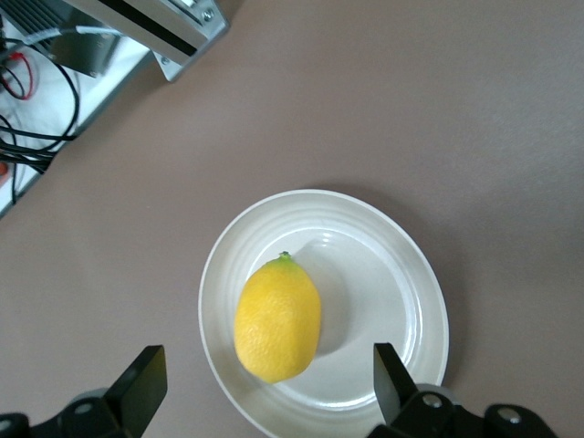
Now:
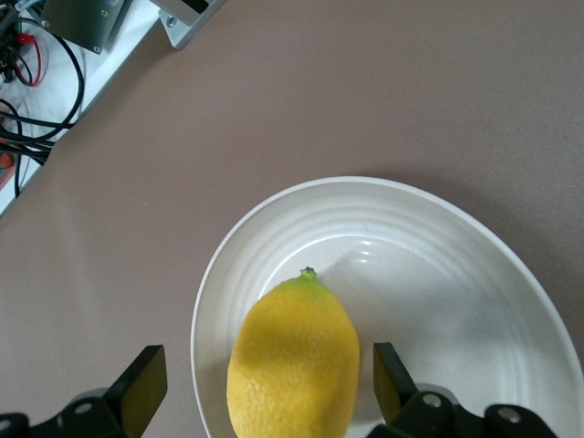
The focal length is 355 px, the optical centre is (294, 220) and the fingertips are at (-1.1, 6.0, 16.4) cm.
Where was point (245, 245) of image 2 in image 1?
[236, 238]
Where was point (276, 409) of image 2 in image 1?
[270, 340]
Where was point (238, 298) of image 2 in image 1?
[232, 277]
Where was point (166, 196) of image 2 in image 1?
[166, 200]
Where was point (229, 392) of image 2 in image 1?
[236, 335]
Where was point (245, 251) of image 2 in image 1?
[237, 242]
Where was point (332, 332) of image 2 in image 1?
[303, 292]
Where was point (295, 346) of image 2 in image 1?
[280, 301]
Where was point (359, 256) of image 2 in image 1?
[319, 242]
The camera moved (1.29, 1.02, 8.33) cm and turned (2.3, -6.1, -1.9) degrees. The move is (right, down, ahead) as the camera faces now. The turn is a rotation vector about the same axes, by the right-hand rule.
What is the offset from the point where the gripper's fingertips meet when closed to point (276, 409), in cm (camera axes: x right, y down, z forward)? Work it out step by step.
Same point in image 1: (270, 340)
Lens distortion: small
With the camera's turn undone = (270, 340) rotated by (-2.3, 6.1, 1.9) degrees = (304, 356)
Parallax in y = 356 - 409 = -53 px
Pixels from centre = 356 - 220 = 136 px
Depth = (focal length × move down - pixels from centre × move ahead) / parallax = (355 × 1.02 - 136 × 8.33) / (-53) = (362.1 - 1132.88) / (-53) = -770.78 / (-53) = 14.5 cm
Right of the camera = (x - centre x) × depth / focal length = (276 - 294) × 14.5 / 355 = -0.7 cm
Down from the camera = (y - centre y) × depth / focal length = (409 - 220) × 14.5 / 355 = 7.7 cm
From the fingertips = (right, down, depth) - fingertips = (-0.7, 7.7, 14.5) - (-1.1, 6.0, 16.4) = (0.4, 1.7, -1.9) cm
If I closed now, would that point be between the fingertips? maybe
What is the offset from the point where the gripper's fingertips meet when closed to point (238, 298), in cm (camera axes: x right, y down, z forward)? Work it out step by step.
Same point in image 1: (232, 277)
Lens distortion: small
With the camera's turn undone = (232, 277) rotated by (-2.3, 6.1, 1.9) degrees = (268, 289)
Parallax in x = 268 - 238 = 30 px
Pixels from centre = 268 - 294 = -26 px
Depth = (focal length × move right - pixels from centre × move ahead) / parallax = (355 × 1.29 - (-26) × 8.33) / 30 = (457.95 - (-216.58)) / 30 = 674.53 / 30 = 22.5 cm
Right of the camera = (x - centre x) × depth / focal length = (238 - 294) × 22.5 / 355 = -3.5 cm
Down from the camera = (y - centre y) × depth / focal length = (298 - 220) × 22.5 / 355 = 4.9 cm
From the fingertips = (right, down, depth) - fingertips = (-3.5, 4.9, 22.5) - (-1.1, 6.0, 16.4) = (-2.4, -1.1, 6.1) cm
If I closed now, would that point be between the fingertips? no
